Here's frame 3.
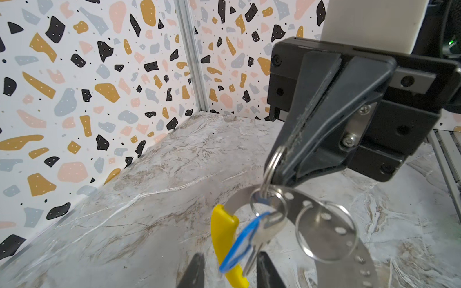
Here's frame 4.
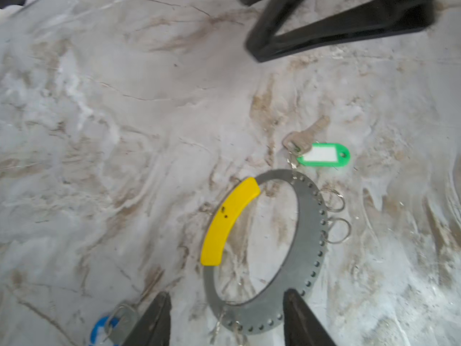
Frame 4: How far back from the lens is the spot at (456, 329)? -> That's 184 mm.
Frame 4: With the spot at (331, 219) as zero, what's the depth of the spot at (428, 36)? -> 54 mm more distance.
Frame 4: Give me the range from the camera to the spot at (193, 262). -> 208 mm, roughly.
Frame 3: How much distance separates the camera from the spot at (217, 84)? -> The camera is 777 mm from the spot at (217, 84).
